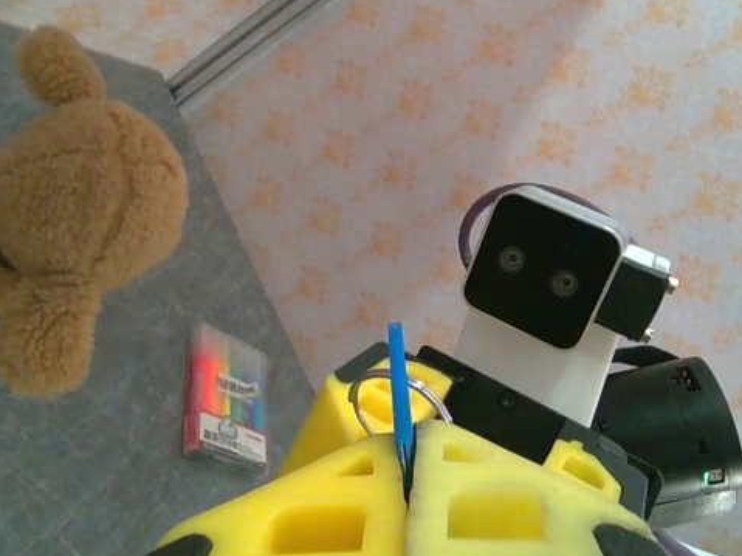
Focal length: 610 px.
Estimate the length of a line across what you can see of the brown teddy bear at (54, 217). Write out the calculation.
Actual size ≈ 22.1 cm
Endpoints: (54, 28), (54, 395)
Apparent size = 395 - 28 = 367 px
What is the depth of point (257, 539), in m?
0.06
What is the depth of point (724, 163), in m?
0.67
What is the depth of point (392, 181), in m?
0.80
